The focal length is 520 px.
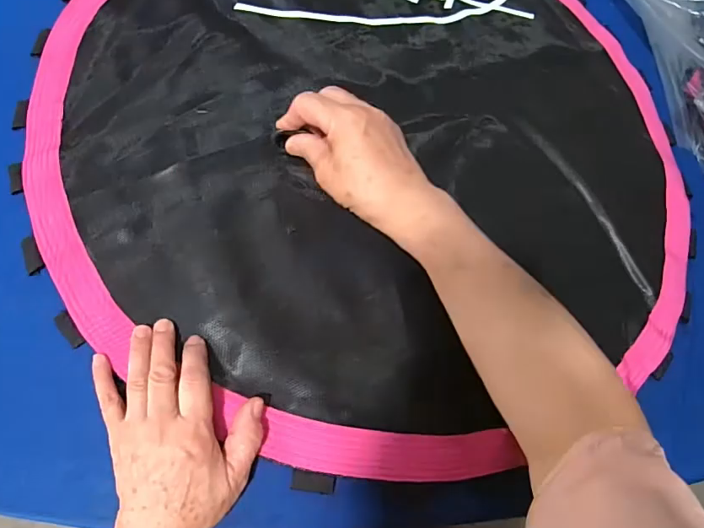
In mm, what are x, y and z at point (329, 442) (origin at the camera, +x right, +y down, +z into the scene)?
(-15, 135, 378)

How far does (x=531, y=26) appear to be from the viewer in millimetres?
586

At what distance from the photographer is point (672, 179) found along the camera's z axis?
542mm

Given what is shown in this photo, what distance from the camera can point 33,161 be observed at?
16.03 inches

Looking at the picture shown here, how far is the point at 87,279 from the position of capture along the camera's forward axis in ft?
1.271

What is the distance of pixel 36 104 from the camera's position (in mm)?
422

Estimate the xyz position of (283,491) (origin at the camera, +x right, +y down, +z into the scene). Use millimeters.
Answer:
(-51, 174, 370)

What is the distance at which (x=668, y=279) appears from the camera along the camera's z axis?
495 mm

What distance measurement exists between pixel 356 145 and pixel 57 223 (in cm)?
26.0

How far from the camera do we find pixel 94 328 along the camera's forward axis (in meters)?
0.373

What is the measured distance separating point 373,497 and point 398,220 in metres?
0.221

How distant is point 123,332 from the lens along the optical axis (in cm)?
38.1

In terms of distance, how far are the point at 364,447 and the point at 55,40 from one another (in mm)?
490

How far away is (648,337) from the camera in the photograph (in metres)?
0.471

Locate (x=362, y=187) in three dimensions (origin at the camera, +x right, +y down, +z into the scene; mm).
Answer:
(8, -58, 392)

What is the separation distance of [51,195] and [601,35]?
27.55 inches
